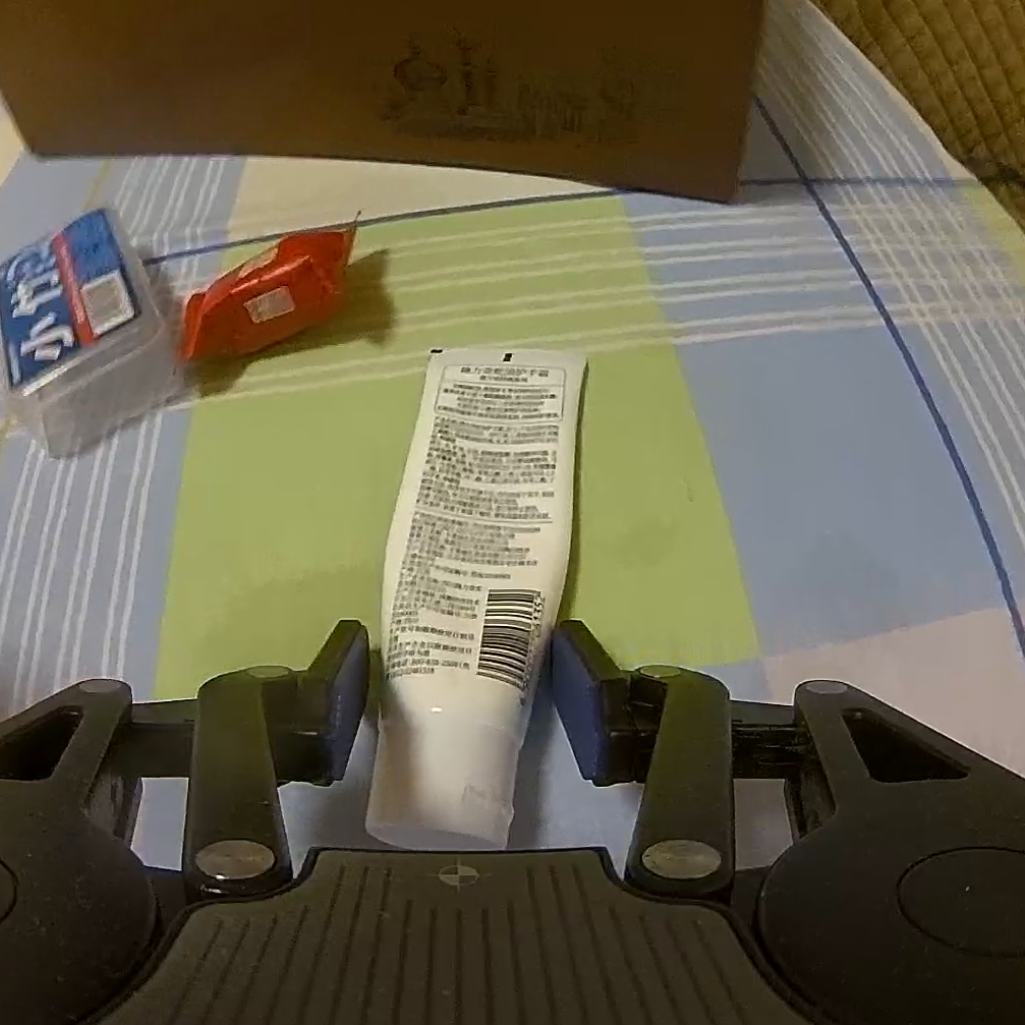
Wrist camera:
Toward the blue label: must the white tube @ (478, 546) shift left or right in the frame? Left
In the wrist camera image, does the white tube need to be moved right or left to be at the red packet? Left
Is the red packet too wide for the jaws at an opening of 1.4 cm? Yes
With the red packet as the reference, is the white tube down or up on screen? Down
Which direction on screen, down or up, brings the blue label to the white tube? Down
